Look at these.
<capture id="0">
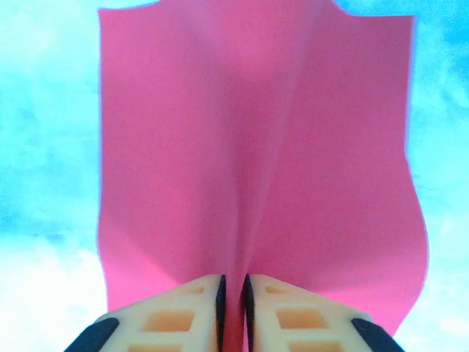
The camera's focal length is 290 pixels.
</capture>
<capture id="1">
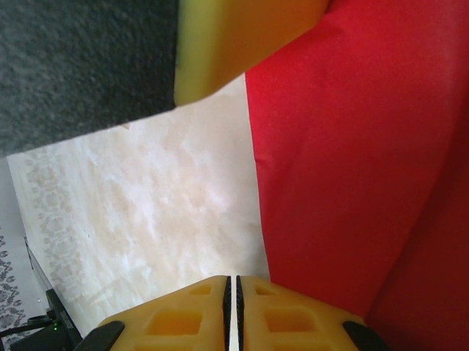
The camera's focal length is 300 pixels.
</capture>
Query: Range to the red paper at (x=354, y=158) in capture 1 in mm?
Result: 63 millimeters
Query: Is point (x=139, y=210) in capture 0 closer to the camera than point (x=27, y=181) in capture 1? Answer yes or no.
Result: yes
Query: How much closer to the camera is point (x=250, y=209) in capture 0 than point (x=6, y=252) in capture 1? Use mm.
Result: 479 millimeters
